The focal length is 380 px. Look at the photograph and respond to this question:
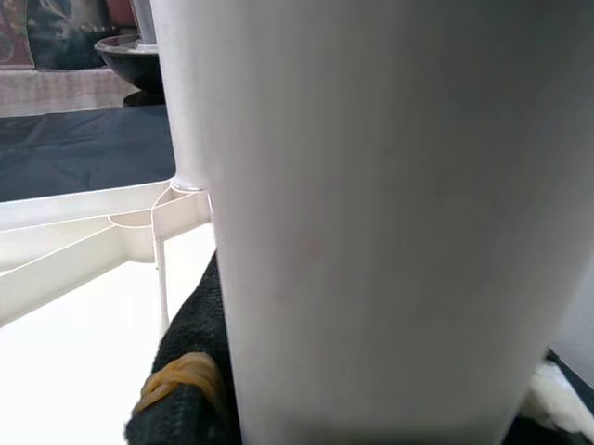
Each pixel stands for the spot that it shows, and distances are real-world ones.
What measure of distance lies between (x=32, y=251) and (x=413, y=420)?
33.4 cm

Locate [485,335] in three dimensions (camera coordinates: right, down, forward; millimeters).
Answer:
(28, 17, 55)

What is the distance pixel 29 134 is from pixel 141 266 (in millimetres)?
433

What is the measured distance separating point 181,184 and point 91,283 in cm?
11.1

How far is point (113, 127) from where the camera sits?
61.6cm

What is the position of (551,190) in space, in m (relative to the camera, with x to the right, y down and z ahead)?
(0.032, -0.004, 0.047)

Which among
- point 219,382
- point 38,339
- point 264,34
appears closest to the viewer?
point 264,34

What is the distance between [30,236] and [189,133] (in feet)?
0.51

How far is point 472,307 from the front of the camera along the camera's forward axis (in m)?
0.05

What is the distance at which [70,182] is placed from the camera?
43.5cm

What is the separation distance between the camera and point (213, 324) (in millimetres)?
70

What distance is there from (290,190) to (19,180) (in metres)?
0.50

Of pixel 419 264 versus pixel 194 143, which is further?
pixel 194 143

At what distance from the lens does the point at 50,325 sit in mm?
249

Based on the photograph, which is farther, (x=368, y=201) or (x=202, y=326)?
(x=202, y=326)

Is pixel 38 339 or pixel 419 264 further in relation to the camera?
pixel 38 339

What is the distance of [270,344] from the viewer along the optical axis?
0.203 feet

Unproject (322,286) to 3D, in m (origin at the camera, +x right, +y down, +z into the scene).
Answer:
(0.004, 0.010, 0.054)

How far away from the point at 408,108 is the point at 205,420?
5.7 cm

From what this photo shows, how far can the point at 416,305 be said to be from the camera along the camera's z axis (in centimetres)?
5.3

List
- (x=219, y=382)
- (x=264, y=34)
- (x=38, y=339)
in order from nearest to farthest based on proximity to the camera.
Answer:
(x=264, y=34) < (x=219, y=382) < (x=38, y=339)

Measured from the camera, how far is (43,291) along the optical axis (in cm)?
26.7

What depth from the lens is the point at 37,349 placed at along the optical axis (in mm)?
233
